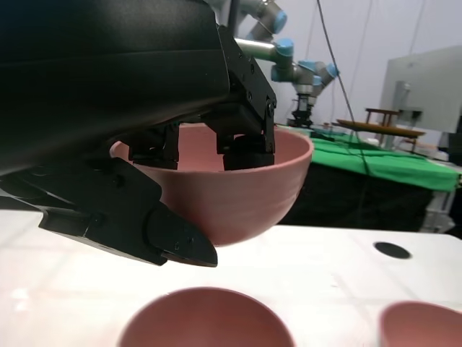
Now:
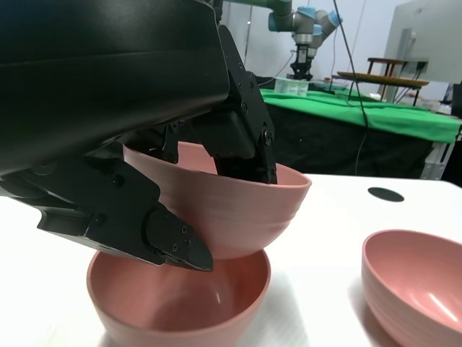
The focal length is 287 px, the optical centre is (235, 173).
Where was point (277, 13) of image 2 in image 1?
[279, 66]
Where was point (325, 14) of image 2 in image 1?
[324, 66]
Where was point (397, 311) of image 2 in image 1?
out of view
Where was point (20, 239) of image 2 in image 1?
[29, 304]
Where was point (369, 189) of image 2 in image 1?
[373, 244]
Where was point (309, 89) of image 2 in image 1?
[310, 136]
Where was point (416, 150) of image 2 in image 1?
[417, 198]
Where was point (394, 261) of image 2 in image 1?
[409, 334]
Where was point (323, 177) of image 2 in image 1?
[326, 230]
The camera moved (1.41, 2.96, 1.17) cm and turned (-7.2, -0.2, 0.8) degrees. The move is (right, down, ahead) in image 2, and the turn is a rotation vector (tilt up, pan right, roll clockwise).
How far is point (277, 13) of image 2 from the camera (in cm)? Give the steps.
In image 1: (279, 66)
Lens distortion: small
Corrected for the turn = (279, 66) rotated by (7.2, 0.2, -0.8) degrees = (281, 22)
Shift in y = 22 - 13 = 9 px, too small to triangulate
Estimated depth ~ 108.9 cm
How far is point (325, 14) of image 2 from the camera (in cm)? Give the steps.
In image 1: (324, 66)
Lens distortion: small
Corrected for the turn = (324, 66) rotated by (7.2, 0.2, -0.8) degrees = (328, 21)
Shift in y = 21 - 14 = 7 px, too small to triangulate
Estimated depth ~ 125.8 cm
